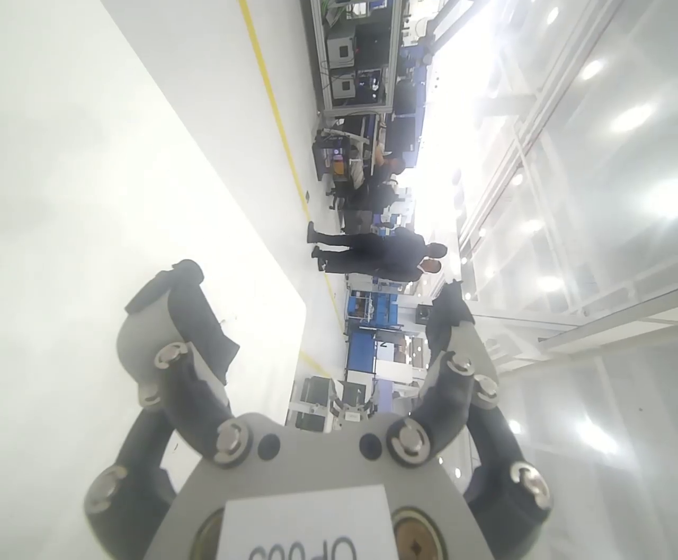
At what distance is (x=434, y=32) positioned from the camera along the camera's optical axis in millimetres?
2717

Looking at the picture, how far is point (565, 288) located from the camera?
13.216 feet

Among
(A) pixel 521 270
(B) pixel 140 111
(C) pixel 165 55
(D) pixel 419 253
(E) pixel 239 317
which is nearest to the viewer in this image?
(B) pixel 140 111

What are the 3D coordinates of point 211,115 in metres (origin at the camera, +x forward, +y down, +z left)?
(1.297, -0.890, 0.629)

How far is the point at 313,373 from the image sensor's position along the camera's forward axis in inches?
147.89

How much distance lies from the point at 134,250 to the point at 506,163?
647.8 cm

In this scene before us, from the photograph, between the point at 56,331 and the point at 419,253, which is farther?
the point at 419,253

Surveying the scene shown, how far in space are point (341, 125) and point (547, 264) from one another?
4383mm

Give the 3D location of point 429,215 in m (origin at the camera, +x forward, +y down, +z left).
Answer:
(5.704, -1.524, -2.494)

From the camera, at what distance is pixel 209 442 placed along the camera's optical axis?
63 mm

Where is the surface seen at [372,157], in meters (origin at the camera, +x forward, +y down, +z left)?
(3.227, -1.644, -0.628)

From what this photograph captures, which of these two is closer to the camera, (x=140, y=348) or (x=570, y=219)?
(x=140, y=348)

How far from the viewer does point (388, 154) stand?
3359 millimetres

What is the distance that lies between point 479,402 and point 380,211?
4.632 metres

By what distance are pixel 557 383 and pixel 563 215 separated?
2.864 meters

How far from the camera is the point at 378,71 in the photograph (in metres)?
2.680

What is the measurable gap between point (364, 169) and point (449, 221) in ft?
11.228

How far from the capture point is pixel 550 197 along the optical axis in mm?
4159

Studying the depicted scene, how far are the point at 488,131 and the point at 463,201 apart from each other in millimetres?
1469

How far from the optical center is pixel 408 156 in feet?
11.168

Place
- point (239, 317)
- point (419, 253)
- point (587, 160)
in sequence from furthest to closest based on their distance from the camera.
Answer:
point (587, 160), point (419, 253), point (239, 317)

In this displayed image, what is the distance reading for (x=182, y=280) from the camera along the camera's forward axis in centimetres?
10.0

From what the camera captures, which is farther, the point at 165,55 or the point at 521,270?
the point at 521,270
